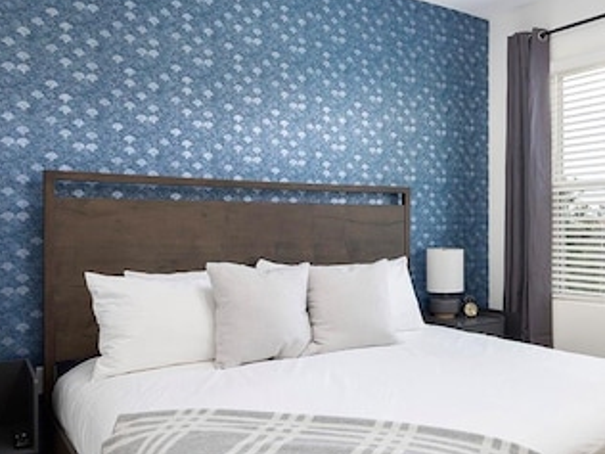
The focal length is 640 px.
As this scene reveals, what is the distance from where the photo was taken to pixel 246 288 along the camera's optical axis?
9.18 feet

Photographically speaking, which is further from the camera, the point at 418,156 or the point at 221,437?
the point at 418,156

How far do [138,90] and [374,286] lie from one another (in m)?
1.43

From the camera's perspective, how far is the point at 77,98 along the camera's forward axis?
10.1 ft

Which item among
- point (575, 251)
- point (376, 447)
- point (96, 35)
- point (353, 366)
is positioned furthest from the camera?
point (575, 251)

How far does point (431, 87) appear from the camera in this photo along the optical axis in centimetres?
406

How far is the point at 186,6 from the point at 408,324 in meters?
1.93

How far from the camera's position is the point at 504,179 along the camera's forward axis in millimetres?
4107

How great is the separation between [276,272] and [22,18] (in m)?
1.51

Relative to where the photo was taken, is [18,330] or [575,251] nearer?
[18,330]

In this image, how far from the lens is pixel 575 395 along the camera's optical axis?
1.96 metres

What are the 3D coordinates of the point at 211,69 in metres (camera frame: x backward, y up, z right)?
(-3.36, 0.79, -0.44)

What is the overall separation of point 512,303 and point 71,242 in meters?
2.53

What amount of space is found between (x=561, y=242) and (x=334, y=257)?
1.43 m

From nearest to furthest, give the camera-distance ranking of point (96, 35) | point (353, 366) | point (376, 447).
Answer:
point (376, 447), point (353, 366), point (96, 35)

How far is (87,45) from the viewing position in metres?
3.08

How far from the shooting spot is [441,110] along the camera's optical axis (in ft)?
13.5

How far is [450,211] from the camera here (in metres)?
4.17

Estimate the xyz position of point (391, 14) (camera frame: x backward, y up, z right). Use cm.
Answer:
(-390, 131, 55)

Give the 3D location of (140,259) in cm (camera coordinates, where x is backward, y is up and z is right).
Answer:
(-311, -15, -71)

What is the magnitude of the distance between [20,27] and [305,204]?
151 centimetres

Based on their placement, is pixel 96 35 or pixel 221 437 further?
pixel 96 35

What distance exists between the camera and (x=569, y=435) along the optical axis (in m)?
1.67
